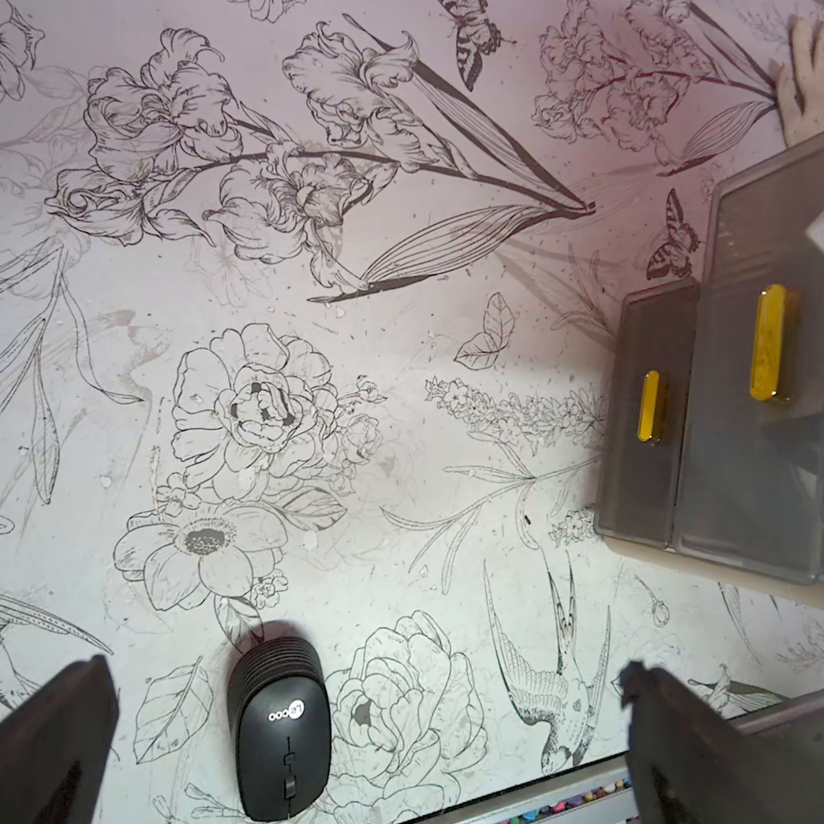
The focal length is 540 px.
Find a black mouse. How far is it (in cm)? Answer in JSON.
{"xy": [279, 706], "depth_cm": 30.8}
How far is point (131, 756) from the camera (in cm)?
30.5
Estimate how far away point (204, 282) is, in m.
0.34
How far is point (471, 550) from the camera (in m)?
0.40
